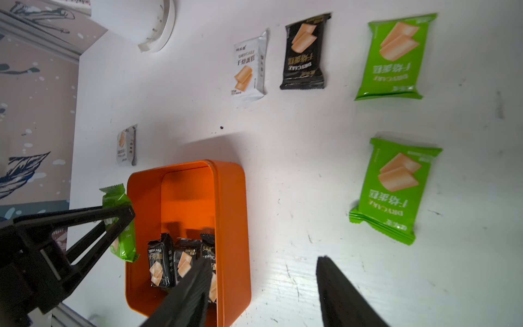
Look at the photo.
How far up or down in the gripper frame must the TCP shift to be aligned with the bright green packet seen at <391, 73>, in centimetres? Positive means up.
8.1
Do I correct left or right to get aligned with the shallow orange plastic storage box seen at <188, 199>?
left
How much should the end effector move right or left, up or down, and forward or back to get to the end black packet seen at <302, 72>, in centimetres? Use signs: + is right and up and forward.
4.5, 8.0, 16.9
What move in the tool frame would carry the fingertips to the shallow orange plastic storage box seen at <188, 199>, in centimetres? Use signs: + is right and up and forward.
-12.2, -9.7, 18.0
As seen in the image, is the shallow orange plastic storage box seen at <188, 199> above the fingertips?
yes
